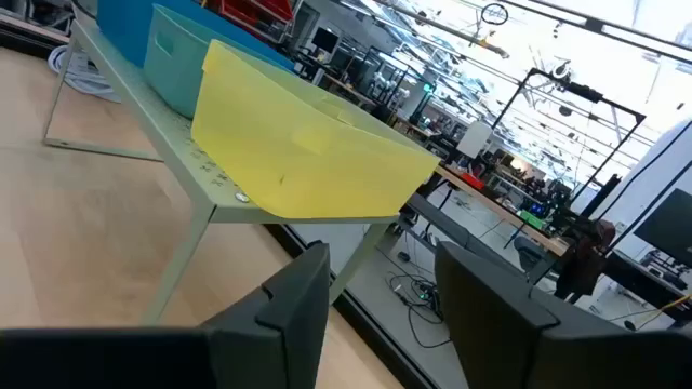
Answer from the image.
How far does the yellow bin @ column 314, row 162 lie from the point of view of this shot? Estimated at 19.1 cm.
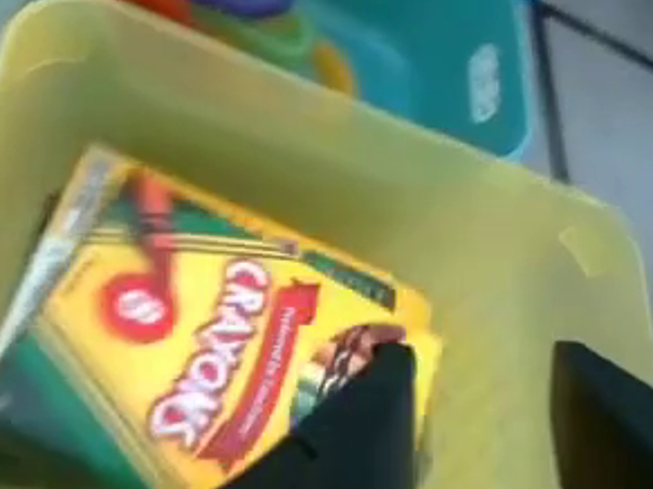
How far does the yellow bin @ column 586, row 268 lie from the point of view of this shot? Estimated at 23.9 cm.
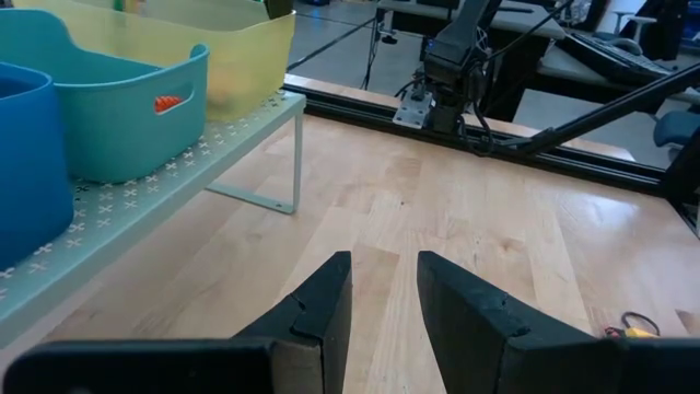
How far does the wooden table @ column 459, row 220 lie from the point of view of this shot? Estimated at 43.4 cm.
